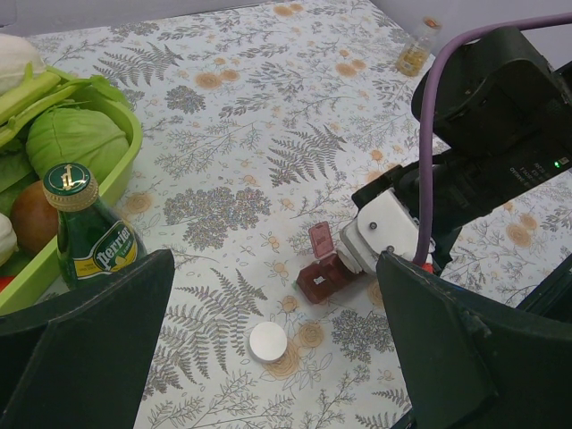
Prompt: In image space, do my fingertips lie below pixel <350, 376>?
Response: no

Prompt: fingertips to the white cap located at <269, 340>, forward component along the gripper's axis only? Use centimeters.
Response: ~4.8 cm

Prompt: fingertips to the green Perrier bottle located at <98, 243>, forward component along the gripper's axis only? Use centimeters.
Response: ~5.8 cm

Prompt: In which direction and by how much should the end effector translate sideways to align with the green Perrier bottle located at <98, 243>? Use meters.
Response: left by 0.124 m

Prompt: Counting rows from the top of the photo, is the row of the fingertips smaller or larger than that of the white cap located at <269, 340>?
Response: smaller

